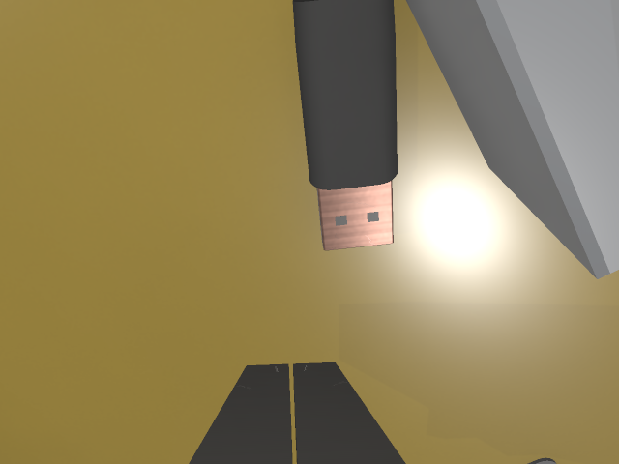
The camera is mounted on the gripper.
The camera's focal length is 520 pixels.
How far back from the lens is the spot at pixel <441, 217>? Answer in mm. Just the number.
95
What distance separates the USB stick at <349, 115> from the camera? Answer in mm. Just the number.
77
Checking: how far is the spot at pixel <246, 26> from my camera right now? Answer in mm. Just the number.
77
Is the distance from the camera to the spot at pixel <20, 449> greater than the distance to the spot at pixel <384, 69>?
yes
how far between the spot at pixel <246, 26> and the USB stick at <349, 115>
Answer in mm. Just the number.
20
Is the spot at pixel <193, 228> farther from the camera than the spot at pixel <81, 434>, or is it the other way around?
spot at pixel <81, 434>
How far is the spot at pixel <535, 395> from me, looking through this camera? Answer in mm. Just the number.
118
